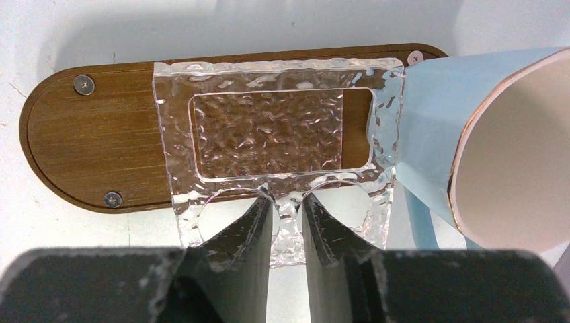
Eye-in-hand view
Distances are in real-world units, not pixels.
Give an estimate of the distance between the spot at pixel <62, 22> and the spot at pixel <269, 162>.
=> 0.176 metres
the depth at the spot at pixel <269, 162>?
=> 0.129 metres
Measure the spot at pixel <526, 151> to the spot at pixel <267, 96>, straight line.
=> 0.128 metres
the depth at the spot at pixel <503, 192>?
=> 0.134 metres
How far away from the viewer does the spot at pixel <267, 96> sit?
=> 0.118 metres
What is the range offset of the spot at pixel <62, 22> behind the spot at pixel <240, 112>?
=> 0.067 metres
What's the distance from my viewpoint to the spot at pixel <526, 151>?
=> 0.139 metres
distance from camera to the spot at pixel <538, 171>?
=> 0.135 metres
